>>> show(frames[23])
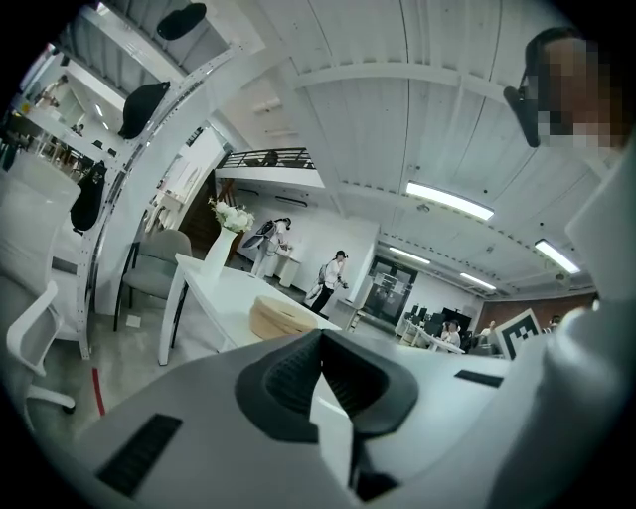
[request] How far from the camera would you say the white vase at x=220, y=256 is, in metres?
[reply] ~0.60 m
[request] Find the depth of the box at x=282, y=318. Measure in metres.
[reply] ~0.39 m
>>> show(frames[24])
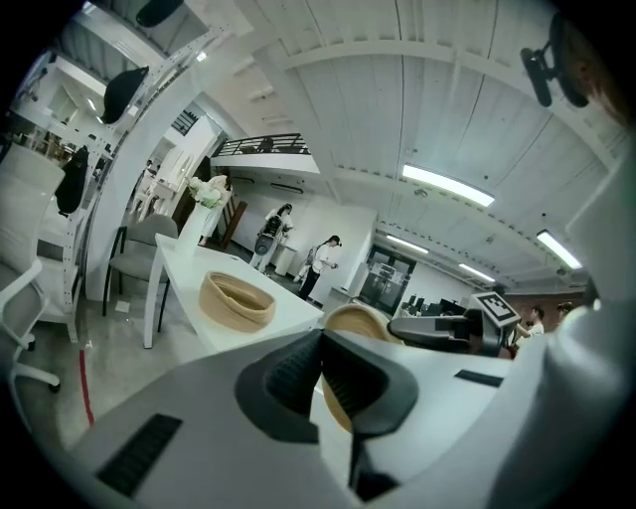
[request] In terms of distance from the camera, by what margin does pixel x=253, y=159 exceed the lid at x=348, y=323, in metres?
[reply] ~3.46 m
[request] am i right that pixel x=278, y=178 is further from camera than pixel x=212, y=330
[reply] yes
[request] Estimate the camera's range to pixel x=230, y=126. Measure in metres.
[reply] ~4.54 m
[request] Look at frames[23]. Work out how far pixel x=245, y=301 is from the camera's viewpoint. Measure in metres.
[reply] ~0.57 m
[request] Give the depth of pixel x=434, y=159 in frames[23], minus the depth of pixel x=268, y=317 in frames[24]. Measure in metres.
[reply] 1.06 m
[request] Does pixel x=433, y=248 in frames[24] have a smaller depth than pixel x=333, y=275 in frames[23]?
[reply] no
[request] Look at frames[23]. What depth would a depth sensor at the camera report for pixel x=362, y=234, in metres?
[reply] ~3.77 m
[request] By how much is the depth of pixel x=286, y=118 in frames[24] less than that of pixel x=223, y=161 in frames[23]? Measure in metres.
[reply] 0.75 m
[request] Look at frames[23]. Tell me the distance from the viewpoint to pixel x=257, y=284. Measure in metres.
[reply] ~0.92 m
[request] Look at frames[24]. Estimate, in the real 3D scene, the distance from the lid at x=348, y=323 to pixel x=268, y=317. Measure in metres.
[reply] ~0.23 m
